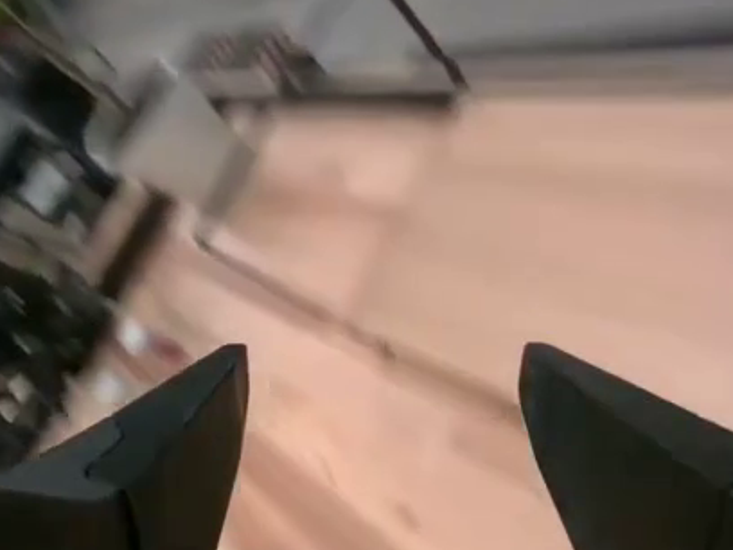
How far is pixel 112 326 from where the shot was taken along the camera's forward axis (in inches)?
27.29

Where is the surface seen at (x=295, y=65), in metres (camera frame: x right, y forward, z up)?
(-0.083, 0.664, 0.241)

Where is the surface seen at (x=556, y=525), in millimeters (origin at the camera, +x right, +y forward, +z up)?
(100, 315, -133)

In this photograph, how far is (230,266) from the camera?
59.1 cm

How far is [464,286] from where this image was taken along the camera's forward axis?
0.356 metres

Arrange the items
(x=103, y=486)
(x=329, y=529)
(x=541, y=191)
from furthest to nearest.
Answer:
(x=329, y=529) > (x=541, y=191) > (x=103, y=486)

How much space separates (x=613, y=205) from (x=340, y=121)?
324 mm

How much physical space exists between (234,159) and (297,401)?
0.324 metres

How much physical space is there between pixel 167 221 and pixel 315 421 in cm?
38.9

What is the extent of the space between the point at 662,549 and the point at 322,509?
36.7cm

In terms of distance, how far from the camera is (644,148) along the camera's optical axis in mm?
324

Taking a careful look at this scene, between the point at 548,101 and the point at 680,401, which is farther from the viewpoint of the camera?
the point at 548,101

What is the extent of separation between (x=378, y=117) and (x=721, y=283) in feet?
1.132

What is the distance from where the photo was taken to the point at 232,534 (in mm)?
444

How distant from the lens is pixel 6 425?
531 mm

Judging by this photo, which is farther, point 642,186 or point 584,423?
point 642,186

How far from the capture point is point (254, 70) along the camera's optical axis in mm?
682

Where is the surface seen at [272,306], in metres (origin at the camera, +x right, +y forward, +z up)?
(-0.087, 0.527, -0.028)

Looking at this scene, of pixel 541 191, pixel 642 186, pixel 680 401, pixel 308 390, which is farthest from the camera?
pixel 308 390

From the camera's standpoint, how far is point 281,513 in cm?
42.5

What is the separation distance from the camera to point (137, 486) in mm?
60

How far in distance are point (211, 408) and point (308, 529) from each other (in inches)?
14.26

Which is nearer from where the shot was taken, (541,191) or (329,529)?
(541,191)
